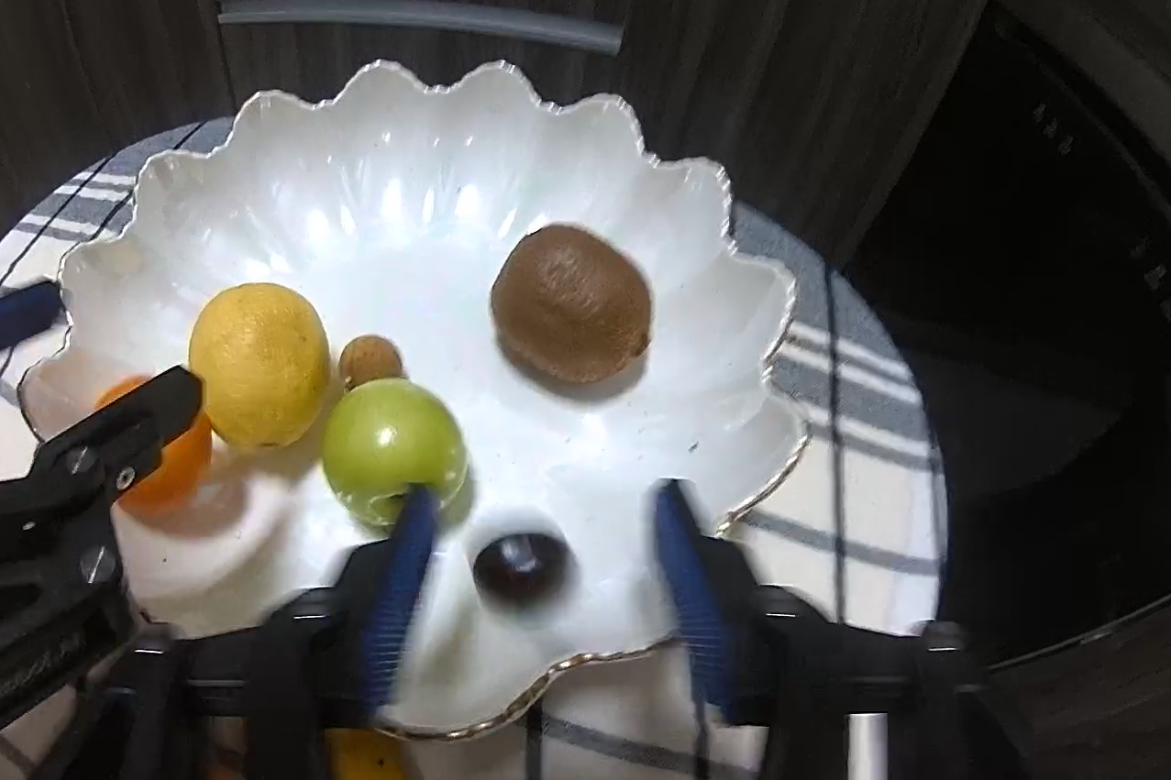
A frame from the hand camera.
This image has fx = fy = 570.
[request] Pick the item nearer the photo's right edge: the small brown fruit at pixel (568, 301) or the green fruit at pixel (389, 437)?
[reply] The small brown fruit.
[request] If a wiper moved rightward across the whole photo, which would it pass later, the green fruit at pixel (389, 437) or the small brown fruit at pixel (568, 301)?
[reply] The small brown fruit.
